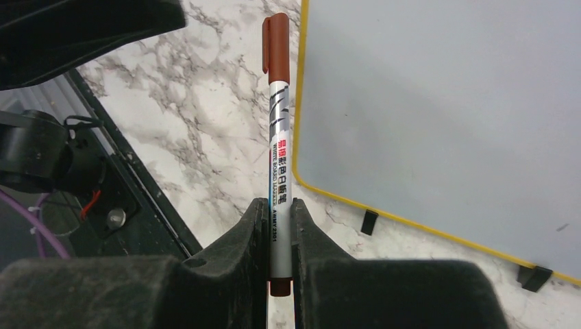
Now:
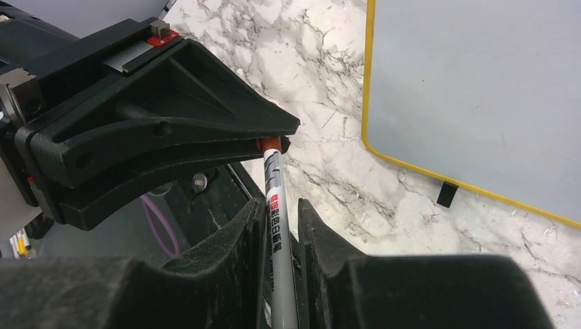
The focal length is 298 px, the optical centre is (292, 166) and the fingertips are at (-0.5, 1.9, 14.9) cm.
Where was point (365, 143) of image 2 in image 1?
[296, 176]
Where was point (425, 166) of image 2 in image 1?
[349, 197]
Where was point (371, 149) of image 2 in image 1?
[301, 182]
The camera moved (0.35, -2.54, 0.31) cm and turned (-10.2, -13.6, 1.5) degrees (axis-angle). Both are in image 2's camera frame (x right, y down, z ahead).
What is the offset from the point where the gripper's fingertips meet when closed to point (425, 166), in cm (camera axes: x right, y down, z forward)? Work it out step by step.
Same point in image 1: (349, 197)
Lens distortion: small
Corrected for the turn = (349, 197) rotated by (10.2, 13.6, -1.5) degrees = (427, 141)
Shift in y = 141 - 166 = -25 px
Pixels from centre = 141 - 166 = -25 px
Depth = (focal length * move down - pixels from centre * move ahead) / shift = (298 * (-2.54) - (-25) * 0.31) / (-25) = (-756.92 - (-7.75)) / (-25) = -749.17 / (-25) = 30.0 cm
Right of the camera = (x - centre x) * depth / focal length = (425 - 292) * 30.0 / 298 = 13.4 cm
Down from the camera = (y - centre y) * depth / focal length = (166 - 166) * 30.0 / 298 = 0.0 cm
From the fingertips = (right, down, depth) - fingertips = (13.4, 0.0, 30.0) - (-0.5, 1.9, 14.9) = (13.9, -1.9, 15.1) cm
If I closed now, would that point be between the fingertips? no
